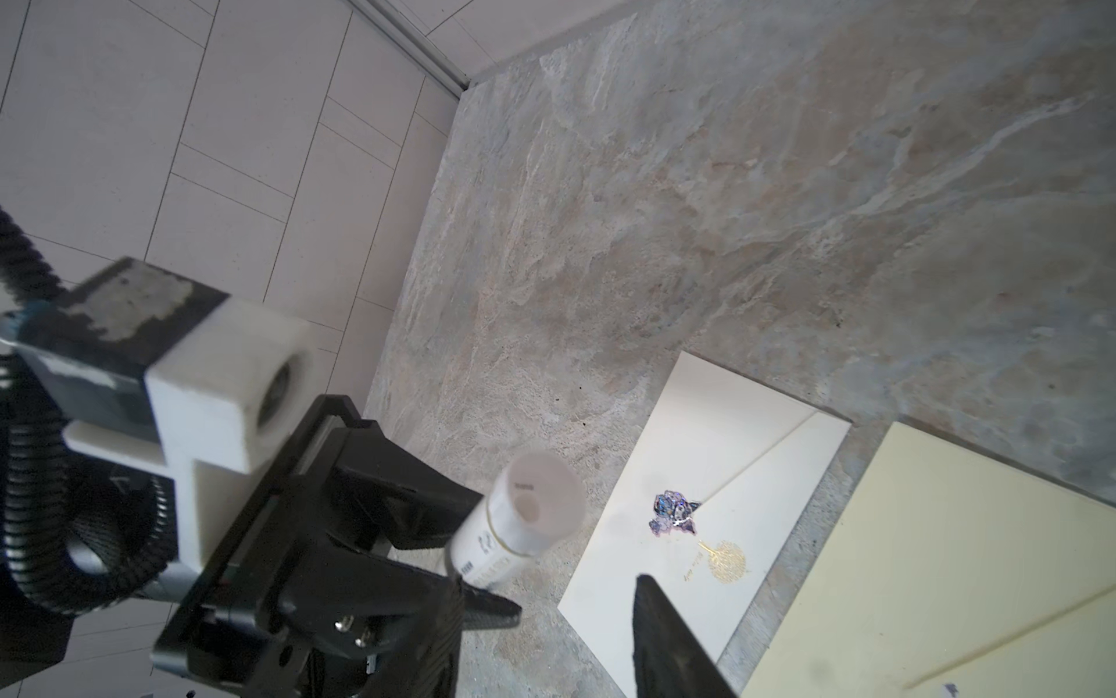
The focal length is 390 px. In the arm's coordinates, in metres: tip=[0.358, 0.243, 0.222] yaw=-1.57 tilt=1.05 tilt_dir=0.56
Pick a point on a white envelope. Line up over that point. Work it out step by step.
White envelope: at (734, 444)
Going straight down, the gripper lands at: (762, 558)
Error right in the image ≈ -0.004 m
Error up in the image ≈ 0.064 m
Image right, in the arm's axes = (cos(yaw), sin(yaw)) = (cos(-1.57), sin(-1.57)) = (0.001, -1.000)
Image up, in the arm's axes = (-sin(yaw), cos(yaw)) = (1.000, 0.001)
Move = error right · image right + error up · image up = -0.004 · (0.001, -1.000) + 0.064 · (1.000, 0.001) = (0.064, 0.004) m
New position = tip + move = (0.358, 0.243) + (0.064, 0.004) = (0.422, 0.247) m
Distance to move = √(0.064² + 0.004²) = 0.064 m
Already lined up (within 0.02 m)? 0.064 ≥ 0.02, so no
